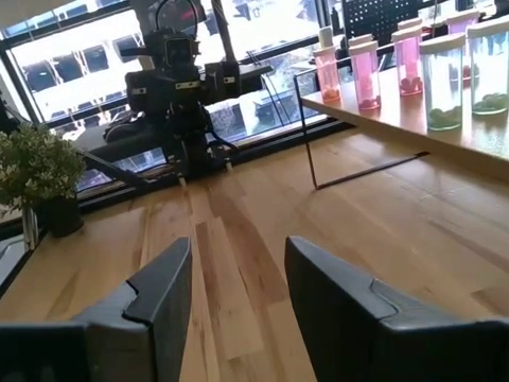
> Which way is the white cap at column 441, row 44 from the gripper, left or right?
right
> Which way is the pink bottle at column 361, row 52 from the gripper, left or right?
right
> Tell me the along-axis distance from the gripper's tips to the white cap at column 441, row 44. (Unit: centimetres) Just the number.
15.0
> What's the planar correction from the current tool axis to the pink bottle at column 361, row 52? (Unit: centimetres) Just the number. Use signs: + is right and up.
[16.9, 6.7]
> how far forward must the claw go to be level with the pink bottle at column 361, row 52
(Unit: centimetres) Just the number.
34.9
